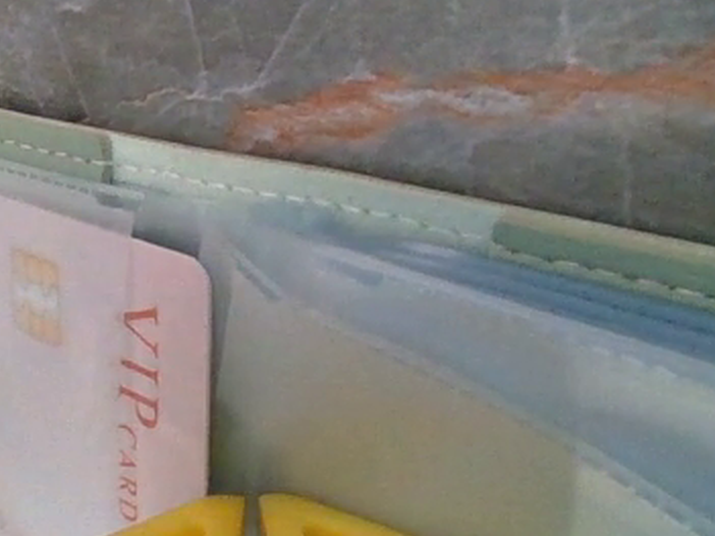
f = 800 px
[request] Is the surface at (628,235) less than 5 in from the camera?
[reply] yes
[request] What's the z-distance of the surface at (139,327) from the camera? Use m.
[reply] Close to 0.091 m.
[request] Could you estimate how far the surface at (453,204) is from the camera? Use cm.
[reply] 7.4 cm from the camera.
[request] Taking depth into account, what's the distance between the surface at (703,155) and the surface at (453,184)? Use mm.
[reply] Looks like 21 mm.
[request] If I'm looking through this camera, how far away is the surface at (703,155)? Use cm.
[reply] 6.5 cm or so.
